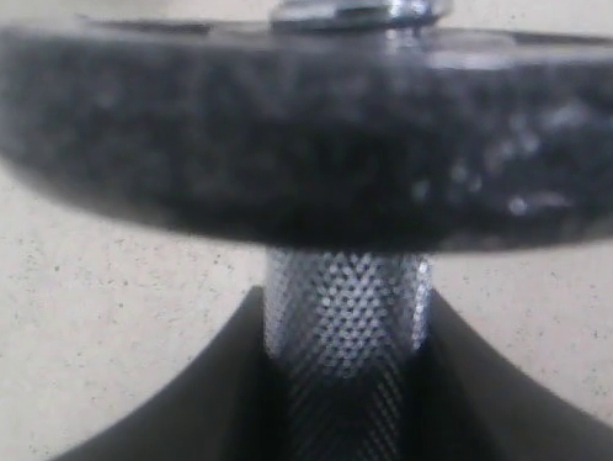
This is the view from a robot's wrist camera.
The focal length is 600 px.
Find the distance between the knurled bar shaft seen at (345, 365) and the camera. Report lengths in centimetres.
It's about 9.0 centimetres away.
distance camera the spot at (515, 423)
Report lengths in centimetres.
The depth is 7.1 centimetres.
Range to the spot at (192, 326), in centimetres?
The camera is 19.7 centimetres from the spot at (192, 326).
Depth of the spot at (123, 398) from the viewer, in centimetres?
20.1 centimetres.
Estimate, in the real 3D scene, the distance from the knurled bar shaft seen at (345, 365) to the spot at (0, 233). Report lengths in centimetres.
Straight line: 17.1 centimetres.
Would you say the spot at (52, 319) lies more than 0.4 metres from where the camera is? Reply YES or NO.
NO
